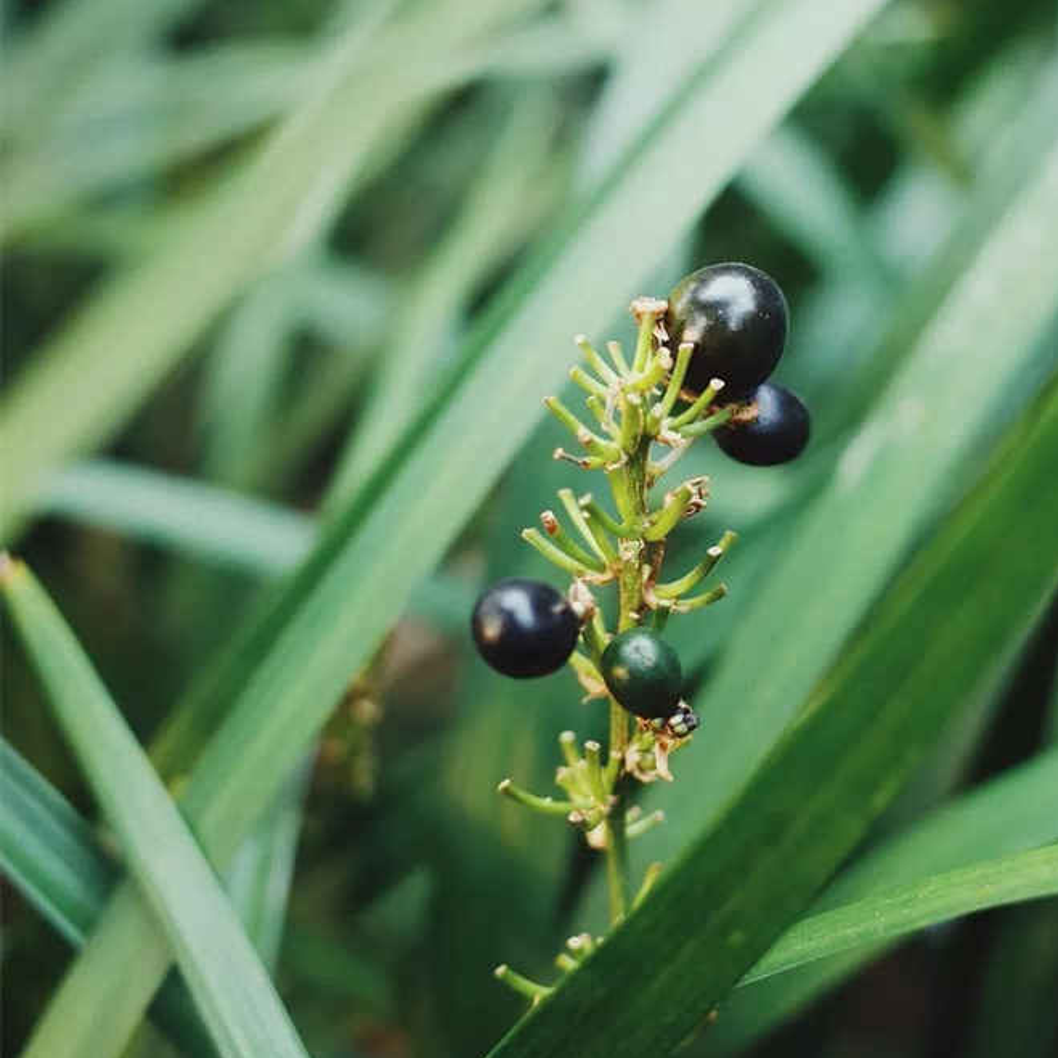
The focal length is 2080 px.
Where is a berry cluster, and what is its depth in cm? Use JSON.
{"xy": [638, 532], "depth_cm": 11.2}
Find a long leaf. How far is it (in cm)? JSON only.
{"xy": [1004, 318], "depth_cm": 15.3}
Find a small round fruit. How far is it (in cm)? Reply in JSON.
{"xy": [729, 325], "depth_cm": 10.8}
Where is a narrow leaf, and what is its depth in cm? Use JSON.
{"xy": [851, 721], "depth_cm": 11.1}
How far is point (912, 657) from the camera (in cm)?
11.3
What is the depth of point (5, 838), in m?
0.133
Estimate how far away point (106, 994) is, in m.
0.132
